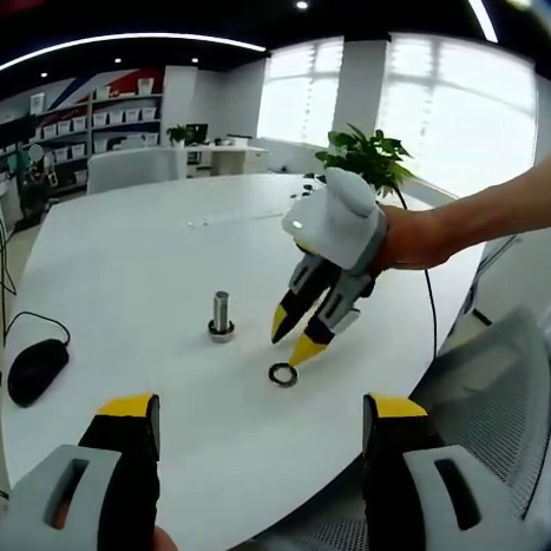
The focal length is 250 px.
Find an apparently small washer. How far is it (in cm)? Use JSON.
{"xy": [274, 368], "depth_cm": 29.5}
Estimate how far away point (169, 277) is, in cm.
43.0
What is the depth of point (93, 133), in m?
3.087
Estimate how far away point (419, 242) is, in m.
0.195
